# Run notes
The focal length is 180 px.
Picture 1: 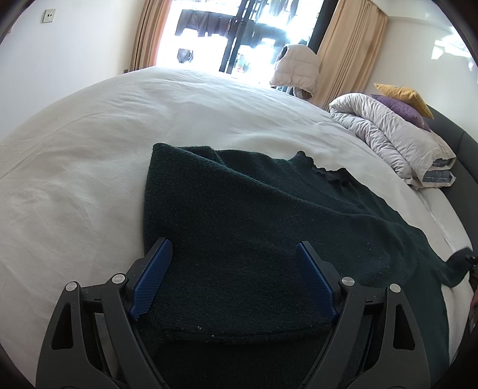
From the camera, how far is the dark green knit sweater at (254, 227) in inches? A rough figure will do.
5 in
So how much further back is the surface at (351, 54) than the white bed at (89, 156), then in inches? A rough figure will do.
51 in
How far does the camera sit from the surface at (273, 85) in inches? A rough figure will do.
66 in
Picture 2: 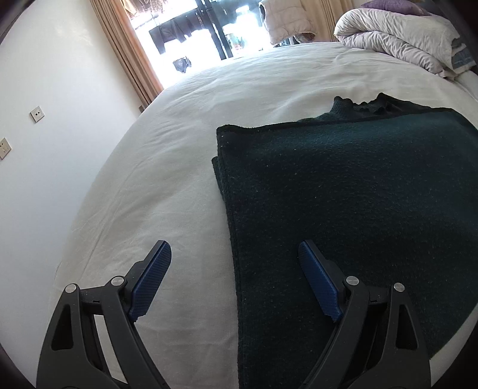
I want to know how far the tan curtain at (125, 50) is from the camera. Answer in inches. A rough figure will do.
49 in
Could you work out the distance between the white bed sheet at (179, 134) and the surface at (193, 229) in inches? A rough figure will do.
9 in
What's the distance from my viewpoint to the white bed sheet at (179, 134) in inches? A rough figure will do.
13 in
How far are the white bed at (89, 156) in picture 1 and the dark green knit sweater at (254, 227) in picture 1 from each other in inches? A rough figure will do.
7 in
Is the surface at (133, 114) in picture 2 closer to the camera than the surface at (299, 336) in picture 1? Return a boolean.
false
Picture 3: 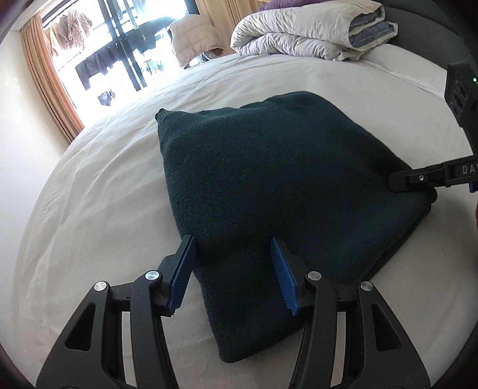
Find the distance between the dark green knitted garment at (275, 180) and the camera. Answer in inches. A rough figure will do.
6 in
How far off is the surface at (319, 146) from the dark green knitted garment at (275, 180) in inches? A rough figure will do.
3 in
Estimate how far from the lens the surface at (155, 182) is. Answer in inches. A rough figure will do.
11 in
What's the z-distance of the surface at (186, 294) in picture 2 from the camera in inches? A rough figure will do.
5 in
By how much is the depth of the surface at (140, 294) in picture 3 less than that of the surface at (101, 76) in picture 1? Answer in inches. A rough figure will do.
39 in
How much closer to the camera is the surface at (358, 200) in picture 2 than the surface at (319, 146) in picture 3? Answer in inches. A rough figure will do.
2 in
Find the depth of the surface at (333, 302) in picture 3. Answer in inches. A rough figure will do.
2 in
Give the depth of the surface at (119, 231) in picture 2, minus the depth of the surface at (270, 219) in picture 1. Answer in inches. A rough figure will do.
2 in
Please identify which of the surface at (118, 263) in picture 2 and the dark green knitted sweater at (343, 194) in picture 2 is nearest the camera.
the dark green knitted sweater at (343, 194) in picture 2
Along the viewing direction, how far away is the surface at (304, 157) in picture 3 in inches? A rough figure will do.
7 in
